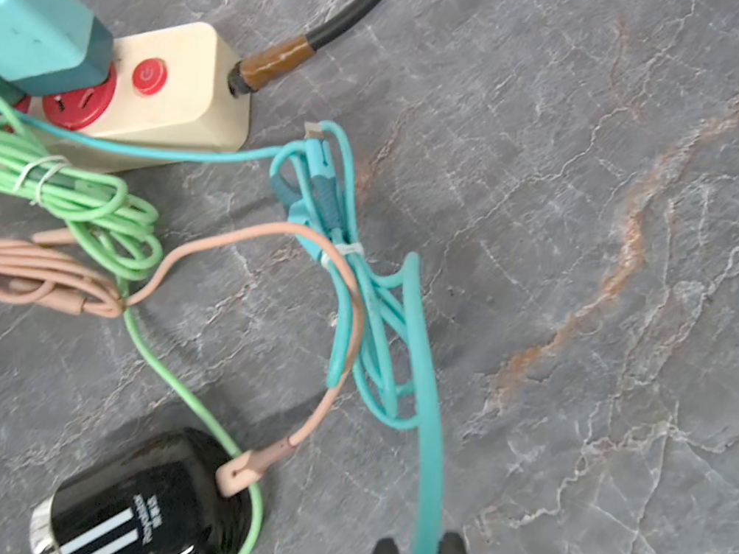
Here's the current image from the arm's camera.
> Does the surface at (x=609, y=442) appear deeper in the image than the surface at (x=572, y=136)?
no
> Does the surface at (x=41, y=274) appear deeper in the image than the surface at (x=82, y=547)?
yes
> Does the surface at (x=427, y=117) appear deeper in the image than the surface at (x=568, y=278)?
yes
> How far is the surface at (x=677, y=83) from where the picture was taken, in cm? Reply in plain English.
The surface at (x=677, y=83) sits about 18.9 cm away.
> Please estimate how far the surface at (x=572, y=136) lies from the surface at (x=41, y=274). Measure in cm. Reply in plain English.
I get 22.1 cm.
